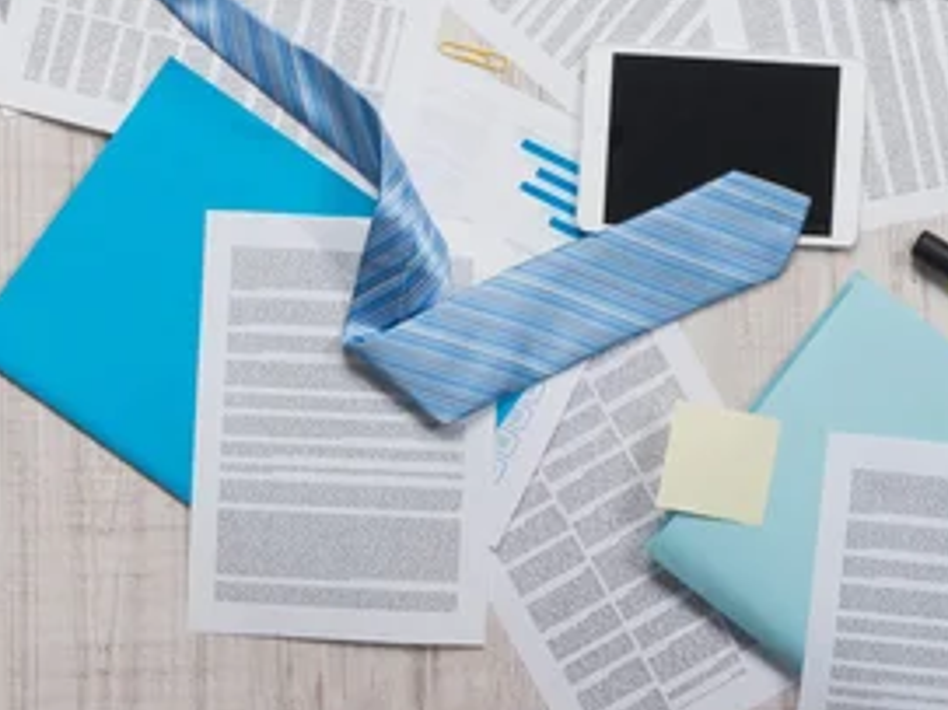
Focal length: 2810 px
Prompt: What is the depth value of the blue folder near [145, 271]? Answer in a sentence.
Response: By my estimate, the blue folder near [145, 271] is 2.00 meters from the camera.

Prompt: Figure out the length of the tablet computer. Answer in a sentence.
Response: The estimated length of the tablet computer is 0.20 meters.

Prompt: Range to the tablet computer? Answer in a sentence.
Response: The estimated depth of the tablet computer from the camera is 1.99 meters.

